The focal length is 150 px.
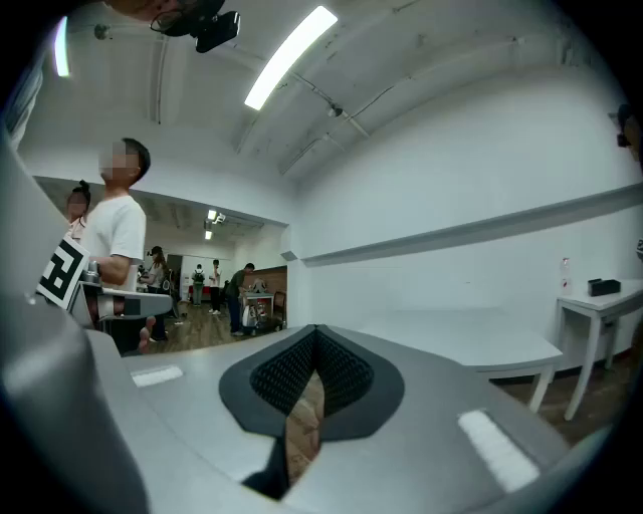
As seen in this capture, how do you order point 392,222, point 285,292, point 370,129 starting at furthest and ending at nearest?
point 285,292
point 370,129
point 392,222

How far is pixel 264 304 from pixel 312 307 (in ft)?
4.227

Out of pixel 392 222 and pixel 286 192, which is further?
pixel 286 192

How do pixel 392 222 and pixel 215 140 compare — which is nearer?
pixel 392 222

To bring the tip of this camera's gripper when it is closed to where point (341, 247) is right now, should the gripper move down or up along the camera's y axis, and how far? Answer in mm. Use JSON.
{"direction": "up", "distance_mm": 127}

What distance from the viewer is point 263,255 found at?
3931 millimetres

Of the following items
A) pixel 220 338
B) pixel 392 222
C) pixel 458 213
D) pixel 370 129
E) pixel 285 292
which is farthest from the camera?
pixel 285 292

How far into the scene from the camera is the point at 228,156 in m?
1.975

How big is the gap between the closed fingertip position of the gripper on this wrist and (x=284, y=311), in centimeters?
321.5

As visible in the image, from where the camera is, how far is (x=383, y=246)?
1.638 meters

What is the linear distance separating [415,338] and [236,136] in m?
3.208

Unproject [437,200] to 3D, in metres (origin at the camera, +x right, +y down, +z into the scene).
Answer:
(1.044, -0.470, 1.105)

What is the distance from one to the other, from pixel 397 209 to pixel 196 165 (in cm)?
269.5

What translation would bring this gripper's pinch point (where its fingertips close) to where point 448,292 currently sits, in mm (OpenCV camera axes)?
(1149, 297, 977)

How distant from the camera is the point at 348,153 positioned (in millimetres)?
1979

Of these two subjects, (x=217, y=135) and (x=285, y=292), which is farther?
(x=285, y=292)

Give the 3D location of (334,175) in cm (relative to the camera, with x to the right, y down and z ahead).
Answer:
(22.0, -118.8, 214.9)

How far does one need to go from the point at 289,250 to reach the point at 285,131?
6.190 ft

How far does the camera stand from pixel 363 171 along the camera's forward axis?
5.753 ft

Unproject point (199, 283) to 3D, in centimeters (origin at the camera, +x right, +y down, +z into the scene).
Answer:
(-467.3, 118.5, 494.9)

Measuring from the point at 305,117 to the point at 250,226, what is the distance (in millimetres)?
3815

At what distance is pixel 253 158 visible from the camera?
7.456 ft

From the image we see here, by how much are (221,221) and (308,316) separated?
335.0 cm

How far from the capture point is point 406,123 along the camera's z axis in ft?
4.285

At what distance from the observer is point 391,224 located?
144.0cm

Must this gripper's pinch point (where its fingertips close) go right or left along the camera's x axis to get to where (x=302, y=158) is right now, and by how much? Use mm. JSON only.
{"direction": "left", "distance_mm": 265}

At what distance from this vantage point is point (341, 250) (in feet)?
6.276
